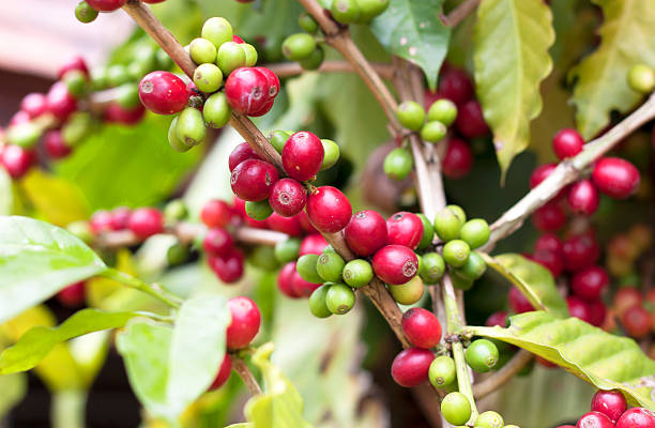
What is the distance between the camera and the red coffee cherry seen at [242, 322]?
That's 26.4 centimeters.
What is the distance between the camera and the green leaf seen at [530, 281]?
That's 29.8 centimeters.
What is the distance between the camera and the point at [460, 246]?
That's 26.8 centimeters.
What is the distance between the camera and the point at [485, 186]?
That's 39.6 centimeters.
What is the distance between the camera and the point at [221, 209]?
That's 33.4 centimeters.
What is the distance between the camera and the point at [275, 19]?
That's 33.9 centimeters.
